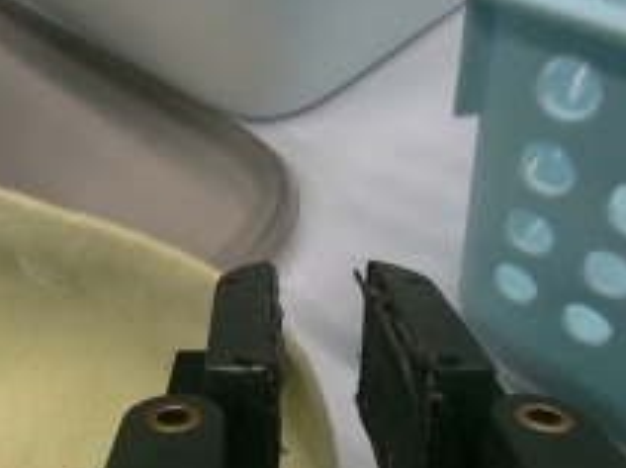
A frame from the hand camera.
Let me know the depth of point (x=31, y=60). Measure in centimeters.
23.6

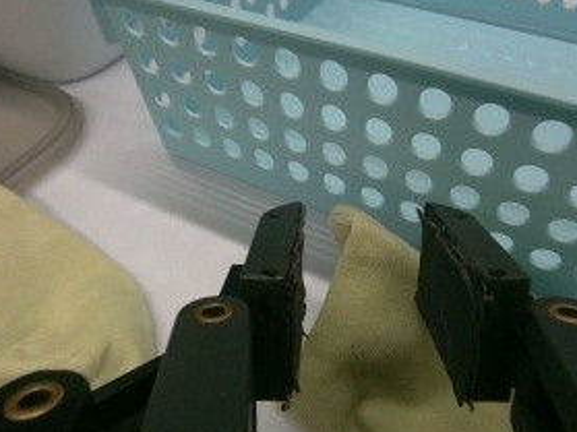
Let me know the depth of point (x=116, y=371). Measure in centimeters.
13.6

